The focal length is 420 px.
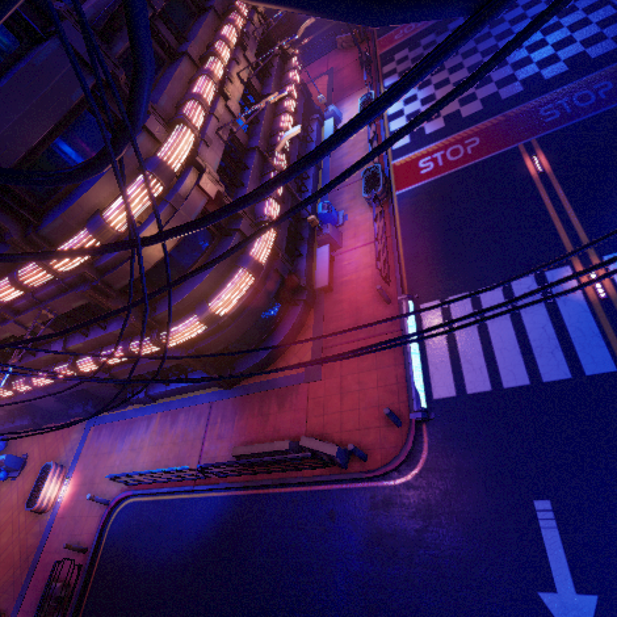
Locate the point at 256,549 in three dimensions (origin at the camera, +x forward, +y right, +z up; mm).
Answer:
(14221, -1763, -7862)

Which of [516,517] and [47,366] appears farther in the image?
[47,366]

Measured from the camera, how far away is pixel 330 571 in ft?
41.8

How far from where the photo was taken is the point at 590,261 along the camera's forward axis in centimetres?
1388

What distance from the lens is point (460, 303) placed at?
15.4 metres

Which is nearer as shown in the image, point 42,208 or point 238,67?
point 42,208

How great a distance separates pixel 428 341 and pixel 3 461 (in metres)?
23.9

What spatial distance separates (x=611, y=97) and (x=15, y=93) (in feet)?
68.2

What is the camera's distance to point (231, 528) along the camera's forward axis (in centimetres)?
1510

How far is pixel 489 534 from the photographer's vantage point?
11.4 m

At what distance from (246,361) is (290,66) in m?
17.6

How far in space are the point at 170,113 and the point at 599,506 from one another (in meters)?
16.1

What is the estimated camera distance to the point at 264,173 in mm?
17917

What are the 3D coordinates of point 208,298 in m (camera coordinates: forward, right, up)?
(14.92, -3.66, 0.39)

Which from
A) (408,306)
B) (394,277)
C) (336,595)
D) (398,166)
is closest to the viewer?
(336,595)

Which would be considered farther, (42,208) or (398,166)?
(398,166)

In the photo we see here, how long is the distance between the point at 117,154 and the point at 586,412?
1299cm

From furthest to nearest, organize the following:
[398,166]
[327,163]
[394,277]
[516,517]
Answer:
[327,163] > [398,166] > [394,277] > [516,517]

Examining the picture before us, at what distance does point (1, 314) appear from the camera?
15420mm

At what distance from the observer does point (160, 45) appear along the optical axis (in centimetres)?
1471

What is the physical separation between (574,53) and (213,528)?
83.6 feet

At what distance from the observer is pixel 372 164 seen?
22547mm

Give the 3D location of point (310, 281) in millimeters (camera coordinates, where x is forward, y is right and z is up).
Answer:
(19681, 28, 1313)
